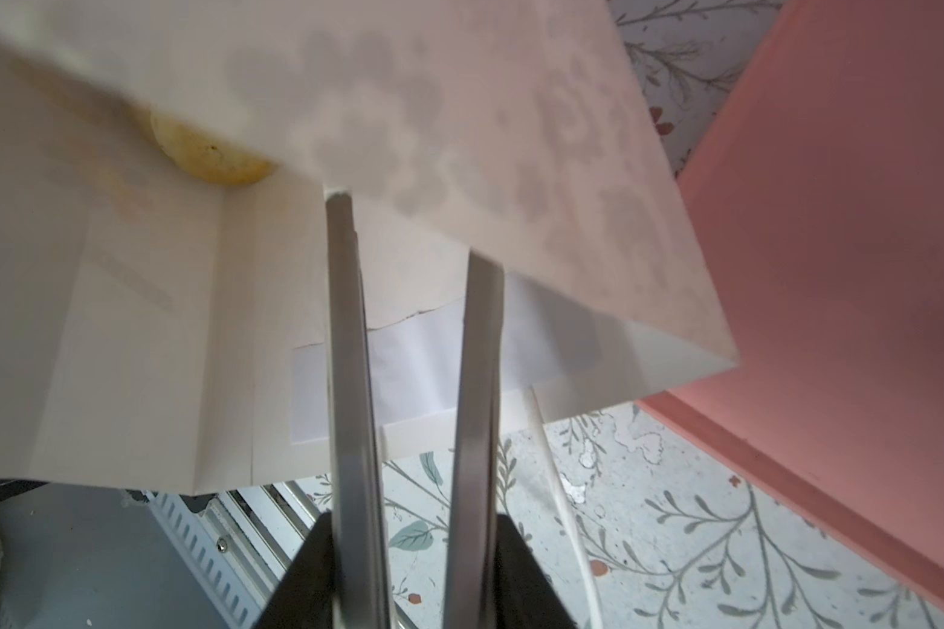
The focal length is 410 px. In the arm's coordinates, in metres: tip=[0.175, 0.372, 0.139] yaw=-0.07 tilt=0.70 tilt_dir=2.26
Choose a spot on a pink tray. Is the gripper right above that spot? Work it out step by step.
Pink tray: pixel (844, 204)
Where the gripper would land: (412, 537)
Error right in the picture ≈ 0.109 m
Error up in the picture ≈ 0.085 m
Picture right, in the arm's axes = (cos(yaw), sin(yaw)) = (cos(-0.07), sin(-0.07)) = (0.998, -0.070)
Picture up, in the arm's axes = (-sin(yaw), cos(yaw)) = (0.070, 0.998)
Move = error right × picture right + error up × picture up = 0.109 × (0.998, -0.070) + 0.085 × (0.070, 0.998) = (0.115, 0.077) m
New position = tip + move = (0.175, 0.372) + (0.115, 0.077) = (0.290, 0.449) m
Distance to move = √(0.115² + 0.077²) = 0.138 m
Lined up (within 0.02 m)? 0.138 ≥ 0.02, so no
